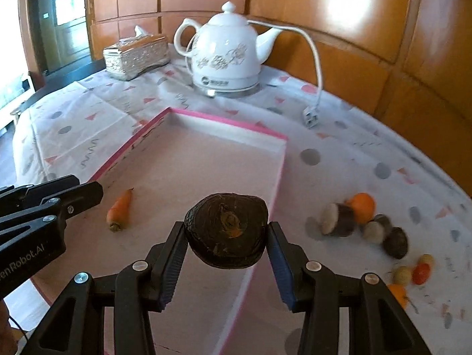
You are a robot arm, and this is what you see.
Suppose you set the silver tissue box at (133, 55) and the dark brown round fruit at (226, 225) one over the other. Which one could be fully concealed beneath the other, the silver tissue box at (133, 55) or the dark brown round fruit at (226, 225)?
[A] the dark brown round fruit
[B] the silver tissue box
Answer: A
With x growing to the right, is centre_x minus the silver tissue box at (133, 55)'s x less than zero?
[A] no
[B] yes
Answer: A
Suppose the wrist-camera picture is spun 180 degrees. Of the dark brown round fruit at (226, 225) or the white kettle, which ends up closer to the image's top?
[A] the white kettle
[B] the dark brown round fruit
Answer: B
Would the dark brown round fruit at (226, 225) overhang the gripper less than the silver tissue box at (133, 55) does?
[A] no
[B] yes
Answer: B
Someone says the white kettle is nearer to the camera than the dark brown round fruit at (226, 225). Are they right?
[A] yes
[B] no
Answer: B
